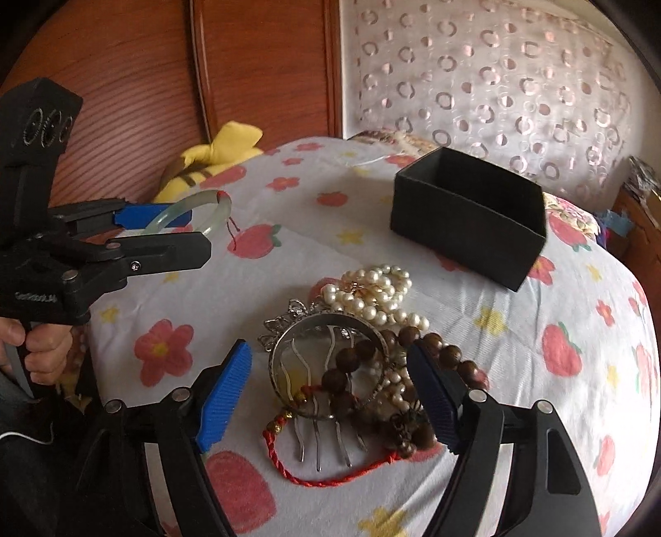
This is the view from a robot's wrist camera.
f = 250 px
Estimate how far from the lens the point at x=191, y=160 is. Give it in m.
0.531 m
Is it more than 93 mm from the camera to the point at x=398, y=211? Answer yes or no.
yes
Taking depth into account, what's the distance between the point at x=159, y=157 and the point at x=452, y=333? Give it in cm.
86.5 cm
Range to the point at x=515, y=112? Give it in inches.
44.5 in
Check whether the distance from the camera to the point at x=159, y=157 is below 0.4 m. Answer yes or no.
no
